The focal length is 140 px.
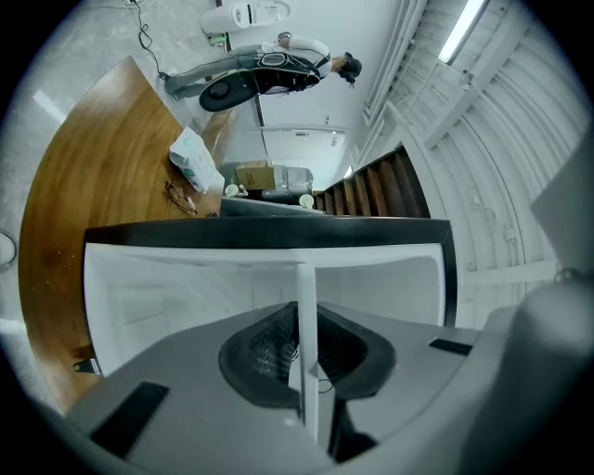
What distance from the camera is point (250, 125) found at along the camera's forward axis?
2.650 m

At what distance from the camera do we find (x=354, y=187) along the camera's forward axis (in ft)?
8.647

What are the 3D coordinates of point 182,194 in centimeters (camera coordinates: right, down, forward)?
(-36.6, -13.1, 35.2)

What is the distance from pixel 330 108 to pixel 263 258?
3685 mm

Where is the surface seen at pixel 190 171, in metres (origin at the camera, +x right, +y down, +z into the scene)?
(-0.327, -0.195, 0.336)

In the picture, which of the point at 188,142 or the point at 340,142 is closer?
the point at 188,142

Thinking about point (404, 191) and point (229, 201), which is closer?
point (229, 201)

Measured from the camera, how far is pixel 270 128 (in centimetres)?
284.2

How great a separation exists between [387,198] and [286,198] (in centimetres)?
170.5

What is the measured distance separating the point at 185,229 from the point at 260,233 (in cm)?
5.1

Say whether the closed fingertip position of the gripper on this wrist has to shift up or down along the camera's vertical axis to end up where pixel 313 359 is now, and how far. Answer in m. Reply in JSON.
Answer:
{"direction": "down", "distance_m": 0.024}

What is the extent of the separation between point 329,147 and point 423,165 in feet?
9.062

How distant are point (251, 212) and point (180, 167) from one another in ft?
3.458

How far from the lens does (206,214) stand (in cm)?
50.7

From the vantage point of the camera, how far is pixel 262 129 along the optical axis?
2825 mm

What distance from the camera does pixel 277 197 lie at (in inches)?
88.89

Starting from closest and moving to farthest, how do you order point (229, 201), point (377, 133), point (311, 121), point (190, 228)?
point (190, 228), point (229, 201), point (377, 133), point (311, 121)

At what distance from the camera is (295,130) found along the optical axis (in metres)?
2.934

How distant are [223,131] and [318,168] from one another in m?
3.572

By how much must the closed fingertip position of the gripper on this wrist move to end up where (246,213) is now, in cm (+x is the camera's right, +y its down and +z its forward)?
(-56.0, -28.5, 127.7)

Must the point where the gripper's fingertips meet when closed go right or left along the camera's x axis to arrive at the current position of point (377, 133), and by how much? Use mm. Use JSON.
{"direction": "right", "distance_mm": 1508}

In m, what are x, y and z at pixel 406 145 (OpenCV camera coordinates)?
(1.578, -1.356, 1.567)

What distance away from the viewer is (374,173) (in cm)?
227.2

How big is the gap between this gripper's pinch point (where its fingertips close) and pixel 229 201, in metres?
1.317

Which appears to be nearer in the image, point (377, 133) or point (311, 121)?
point (377, 133)

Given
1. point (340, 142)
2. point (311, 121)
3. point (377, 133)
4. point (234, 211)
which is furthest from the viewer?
point (340, 142)

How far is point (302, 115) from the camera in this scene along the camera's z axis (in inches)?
101.08
